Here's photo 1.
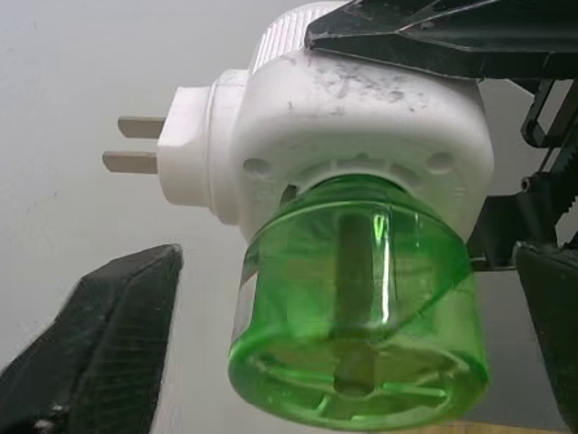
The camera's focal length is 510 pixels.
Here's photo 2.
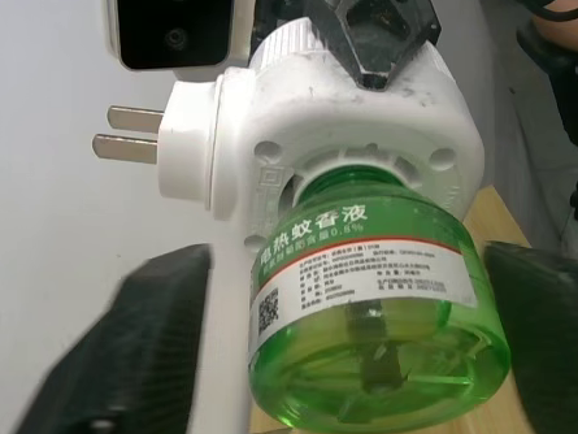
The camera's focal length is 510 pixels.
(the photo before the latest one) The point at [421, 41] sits 8.9 centimeters from the camera.
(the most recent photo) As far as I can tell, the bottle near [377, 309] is 7.5 centimeters from the camera.
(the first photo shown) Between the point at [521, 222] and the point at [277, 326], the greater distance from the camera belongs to the point at [521, 222].
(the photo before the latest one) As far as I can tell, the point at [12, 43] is 24.6 centimeters from the camera.
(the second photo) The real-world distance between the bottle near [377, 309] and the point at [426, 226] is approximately 1.8 centimeters.
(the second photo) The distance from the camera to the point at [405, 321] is 7.6 centimeters.
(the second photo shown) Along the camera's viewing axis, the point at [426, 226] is 8.4 centimeters out.
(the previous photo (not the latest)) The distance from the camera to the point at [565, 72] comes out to 9.3 centimeters.
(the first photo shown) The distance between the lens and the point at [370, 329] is 7.8 centimeters.
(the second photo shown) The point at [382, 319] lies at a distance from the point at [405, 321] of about 0.4 centimeters.
